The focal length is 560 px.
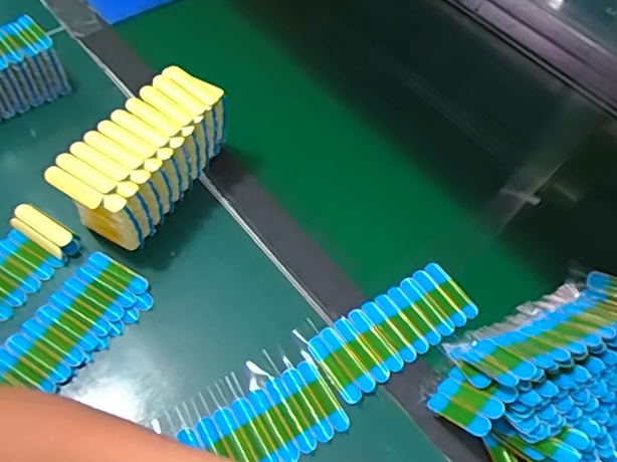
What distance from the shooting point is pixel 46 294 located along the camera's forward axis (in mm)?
484

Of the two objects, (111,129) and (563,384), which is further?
(111,129)

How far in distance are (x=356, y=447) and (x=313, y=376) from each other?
6.5 centimetres

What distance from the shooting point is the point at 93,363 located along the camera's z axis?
17.97 inches

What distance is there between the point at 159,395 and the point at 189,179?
0.202 meters

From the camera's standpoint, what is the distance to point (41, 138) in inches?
23.65

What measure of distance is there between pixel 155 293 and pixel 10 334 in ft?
0.385

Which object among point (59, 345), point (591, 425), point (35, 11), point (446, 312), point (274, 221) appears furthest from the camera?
point (35, 11)

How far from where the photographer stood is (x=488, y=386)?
414 millimetres

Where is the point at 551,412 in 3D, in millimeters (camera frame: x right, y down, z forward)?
(173, 129, 401)

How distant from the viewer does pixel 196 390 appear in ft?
1.471

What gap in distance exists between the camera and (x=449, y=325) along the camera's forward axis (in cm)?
49.8

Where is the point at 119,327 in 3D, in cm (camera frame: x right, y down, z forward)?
(-15.9, 8.2, 47.5)

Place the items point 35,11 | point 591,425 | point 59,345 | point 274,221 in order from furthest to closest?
point 35,11 → point 274,221 → point 59,345 → point 591,425

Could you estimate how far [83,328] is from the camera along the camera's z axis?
476mm

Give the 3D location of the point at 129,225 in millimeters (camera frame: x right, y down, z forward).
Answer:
(-150, -5, 473)

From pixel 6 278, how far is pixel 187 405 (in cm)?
20.2

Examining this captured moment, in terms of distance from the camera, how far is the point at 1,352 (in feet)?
1.488

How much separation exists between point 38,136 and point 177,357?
0.301m

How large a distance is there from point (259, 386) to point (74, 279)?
0.188 metres

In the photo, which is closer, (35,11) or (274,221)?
(274,221)

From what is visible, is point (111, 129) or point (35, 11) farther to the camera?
point (35, 11)

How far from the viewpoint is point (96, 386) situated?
449 mm
